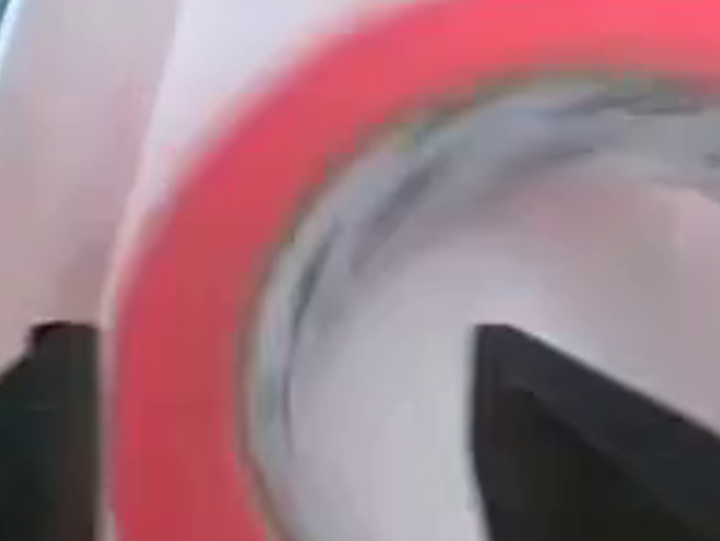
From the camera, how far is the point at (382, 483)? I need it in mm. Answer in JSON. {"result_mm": 199}
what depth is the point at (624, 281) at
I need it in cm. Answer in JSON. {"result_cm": 20.4}
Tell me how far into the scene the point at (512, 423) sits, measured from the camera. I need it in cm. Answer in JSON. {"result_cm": 9.7}
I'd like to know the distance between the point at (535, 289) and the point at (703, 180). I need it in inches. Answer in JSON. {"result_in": 1.2}
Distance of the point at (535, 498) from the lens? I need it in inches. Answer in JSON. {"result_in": 3.7}
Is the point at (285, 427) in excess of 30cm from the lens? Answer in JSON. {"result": false}
